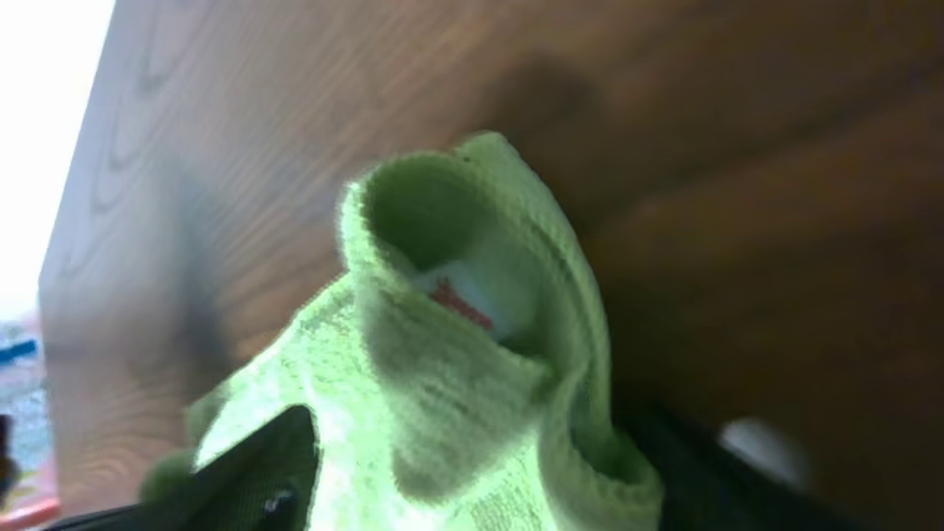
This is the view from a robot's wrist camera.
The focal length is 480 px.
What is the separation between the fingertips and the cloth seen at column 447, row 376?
Roughly 17 millimeters
